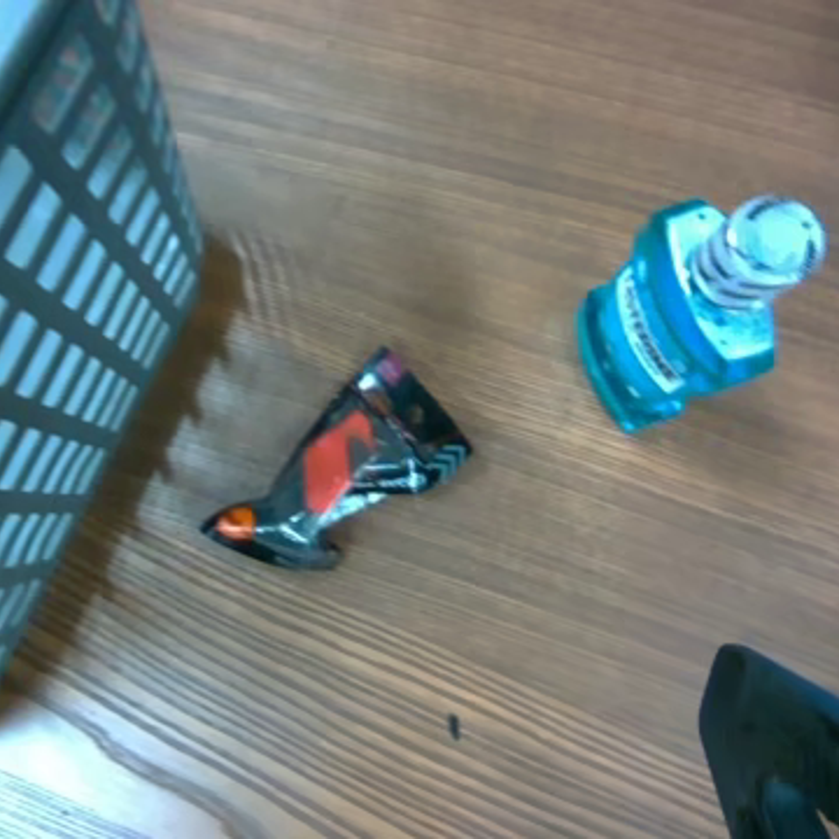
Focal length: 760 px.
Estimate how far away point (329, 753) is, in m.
0.397
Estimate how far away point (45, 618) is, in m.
0.422
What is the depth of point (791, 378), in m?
0.409
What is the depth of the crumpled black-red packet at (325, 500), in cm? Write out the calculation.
Physical size ≈ 12.3 cm
Edges: (265, 561), (430, 396)
Size in pixels = √((430 - 265)² + (561 - 396)²) = 233 px
Distance from the camera = focal length · physical size / size in pixels = 760 · 12.3 / 233 = 40.1 cm
